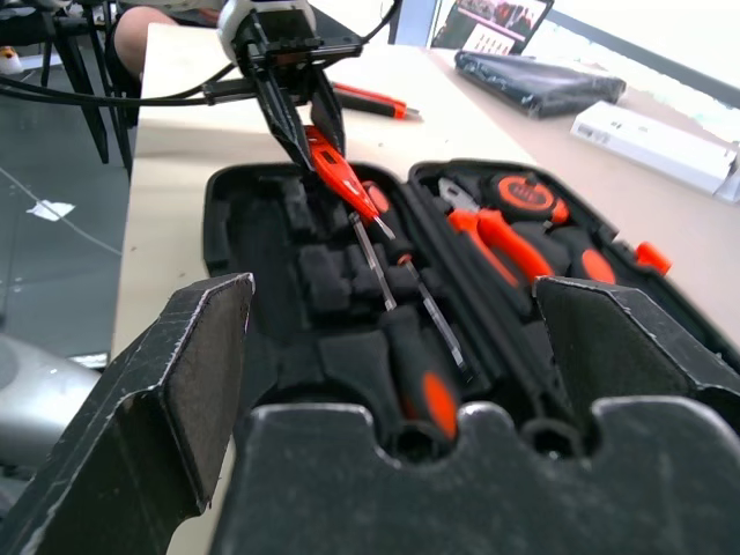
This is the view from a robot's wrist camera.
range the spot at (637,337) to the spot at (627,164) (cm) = 54.7
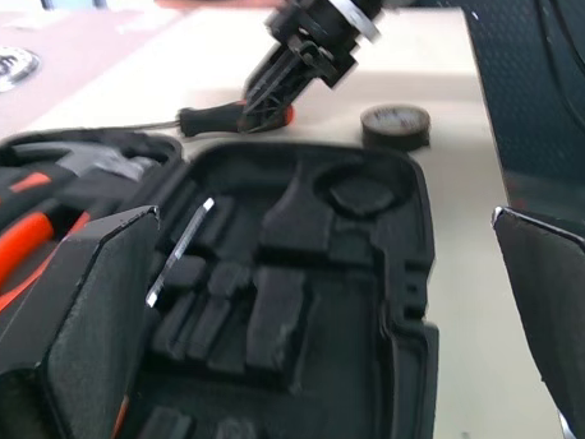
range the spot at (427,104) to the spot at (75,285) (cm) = 39.7
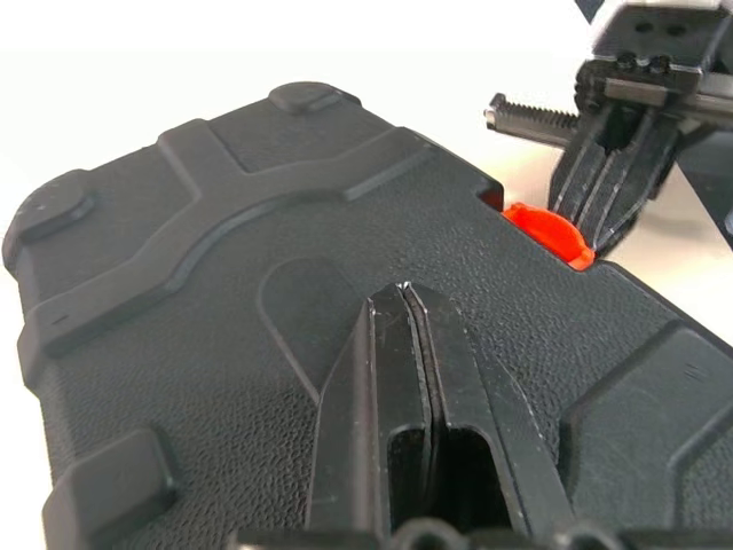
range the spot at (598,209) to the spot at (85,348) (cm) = 15.2
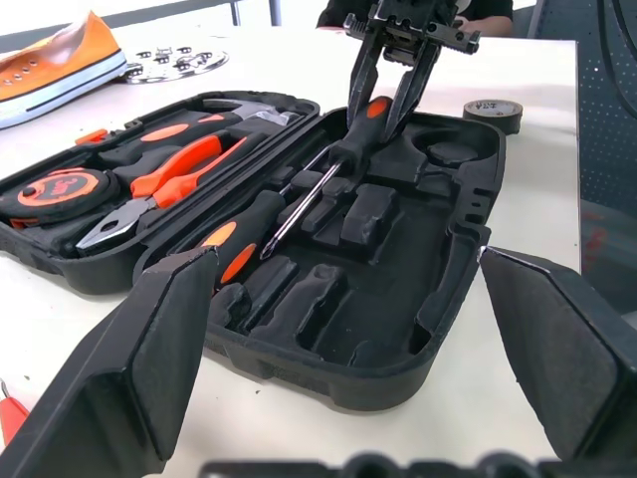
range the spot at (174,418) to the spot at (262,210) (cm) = 15.4
